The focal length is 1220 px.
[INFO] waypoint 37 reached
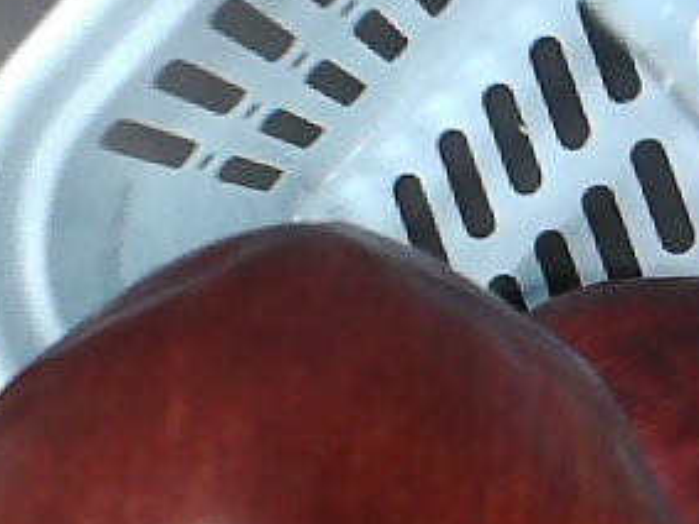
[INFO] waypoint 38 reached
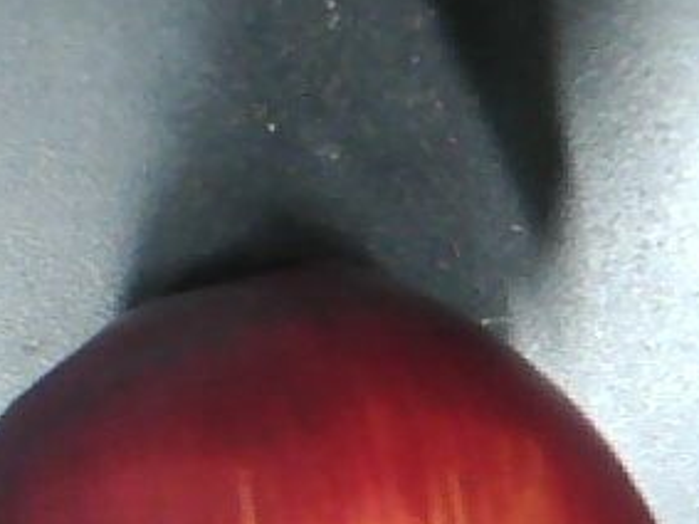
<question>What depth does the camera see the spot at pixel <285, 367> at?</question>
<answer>9.6 centimeters.</answer>
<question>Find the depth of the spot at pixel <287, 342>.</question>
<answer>9.9 centimeters.</answer>
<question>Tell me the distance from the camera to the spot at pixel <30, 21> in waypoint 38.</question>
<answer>12.6 centimeters.</answer>
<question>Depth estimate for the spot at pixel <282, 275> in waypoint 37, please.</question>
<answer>10.7 centimeters.</answer>
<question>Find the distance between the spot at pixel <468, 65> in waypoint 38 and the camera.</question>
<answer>13.1 centimeters.</answer>
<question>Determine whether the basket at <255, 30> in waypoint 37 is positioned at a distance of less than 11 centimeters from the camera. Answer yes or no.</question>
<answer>No.</answer>
